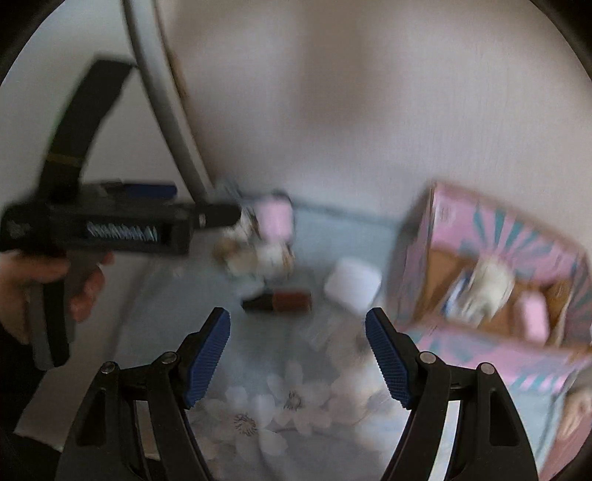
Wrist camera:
Between the surface at (214, 92) and the surface at (225, 392), the one more in the foreground is the surface at (225, 392).
The actual distance between the surface at (222, 93) and the surface at (214, 92) is close to 0.6 inches.
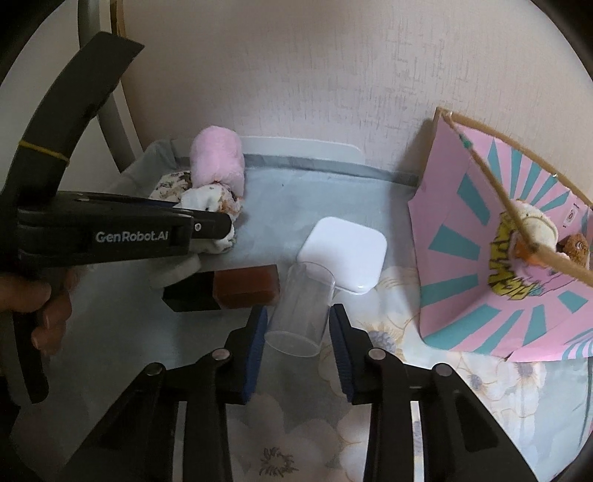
Between the surface at (255, 431) and the surface at (298, 75), the one more in the foreground is the surface at (255, 431).
The actual distance between the surface at (362, 337) and the surface at (298, 75) is close to 8.3 inches.
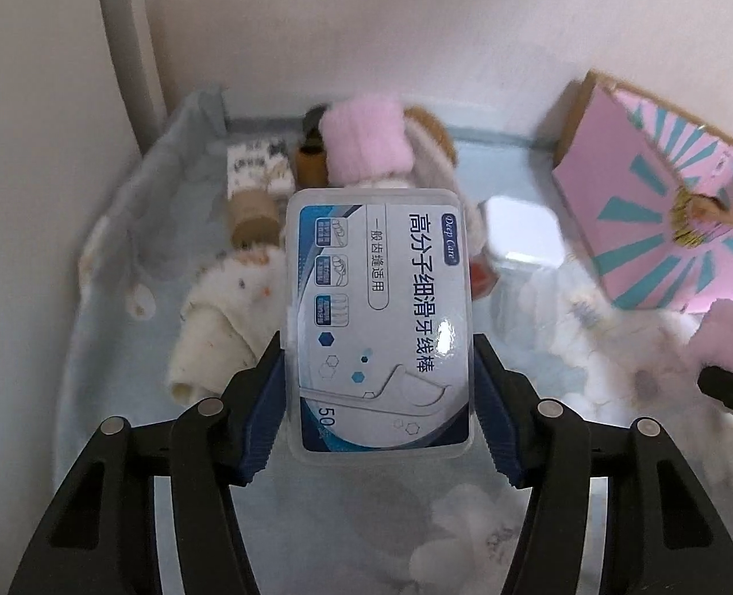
Between the surface at (133, 50) and the surface at (149, 80), the one more in the foreground is the surface at (133, 50).
The actual distance between the surface at (440, 513) and the surface at (566, 257) is close to 8.4 inches.
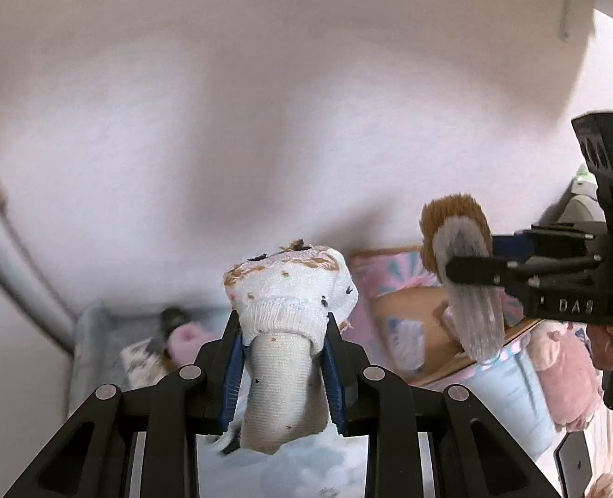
Between the surface at (61, 327) and the surface at (272, 39), the one more in the foreground is the surface at (272, 39).
The actual distance between the surface at (272, 39) and the surface at (435, 306) is close to 16.3 inches.
